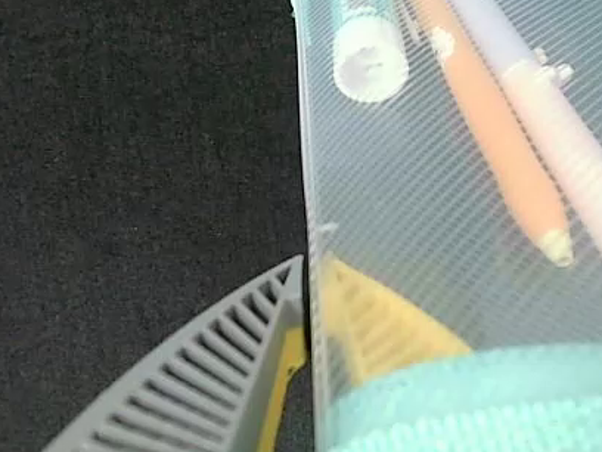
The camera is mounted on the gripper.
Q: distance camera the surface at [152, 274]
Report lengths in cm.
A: Approximately 24.1 cm
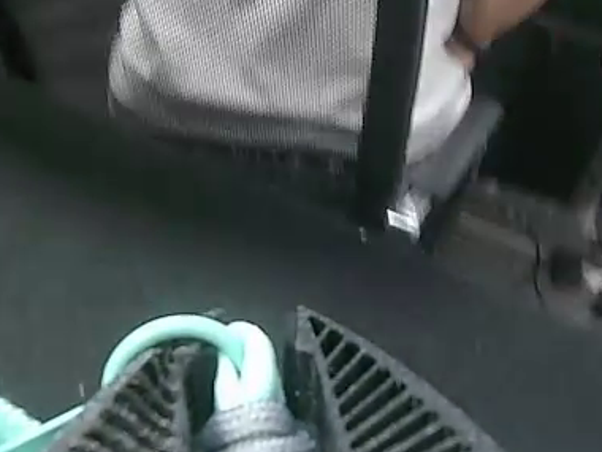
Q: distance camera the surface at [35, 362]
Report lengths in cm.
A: Approximately 33.0 cm
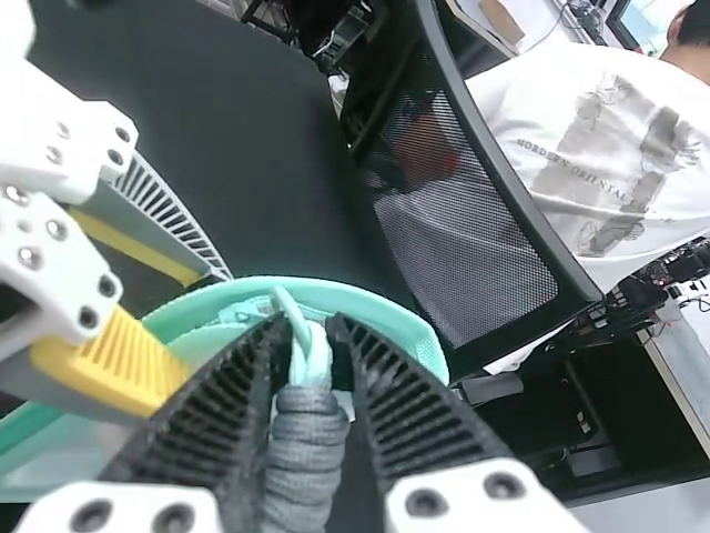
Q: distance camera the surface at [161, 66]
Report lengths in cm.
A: Approximately 54.3 cm
